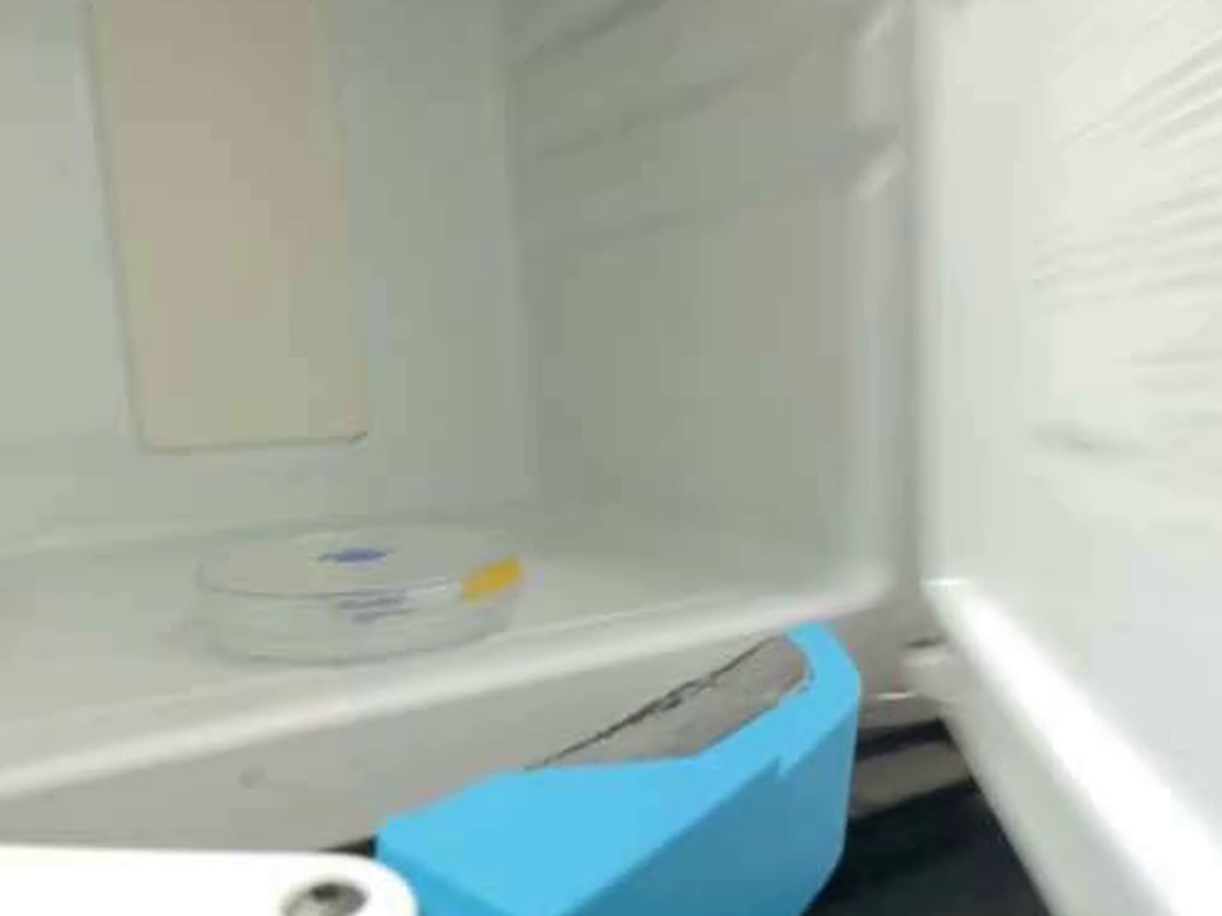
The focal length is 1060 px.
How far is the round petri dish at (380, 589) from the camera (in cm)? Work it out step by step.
Physical size ≈ 10.3 cm
Opposite edges: (203, 604), (520, 584)
Size in the image = √((520 − 203)² + (604 − 584)²) = 318 px
Depth = focal length × physical size ÷ size in the image = 1060 × 10.3 ÷ 318 = 34.3 cm
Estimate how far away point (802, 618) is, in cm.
32.4
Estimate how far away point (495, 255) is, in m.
0.548
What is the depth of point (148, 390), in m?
0.474
